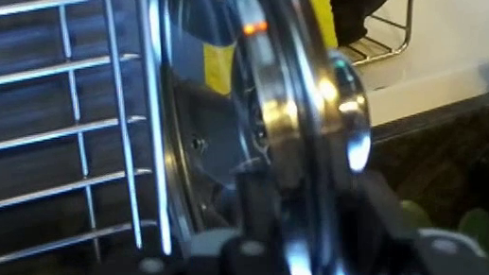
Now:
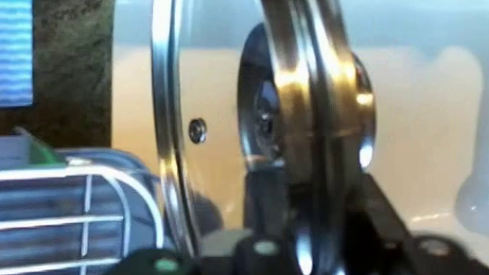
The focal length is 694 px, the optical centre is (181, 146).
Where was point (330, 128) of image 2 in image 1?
moved
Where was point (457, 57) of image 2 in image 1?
out of view
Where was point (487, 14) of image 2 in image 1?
out of view
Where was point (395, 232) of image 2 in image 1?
on the gripper
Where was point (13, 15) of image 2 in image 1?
out of view
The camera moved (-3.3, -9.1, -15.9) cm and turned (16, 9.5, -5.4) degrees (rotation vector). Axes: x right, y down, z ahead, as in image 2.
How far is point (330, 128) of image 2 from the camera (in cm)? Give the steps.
In image 1: it moved, so can't triangulate
Estimated depth ≈ 14.5 cm
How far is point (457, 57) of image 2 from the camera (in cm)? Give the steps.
In image 1: out of view, so can't triangulate
Estimated depth ≈ 72.7 cm
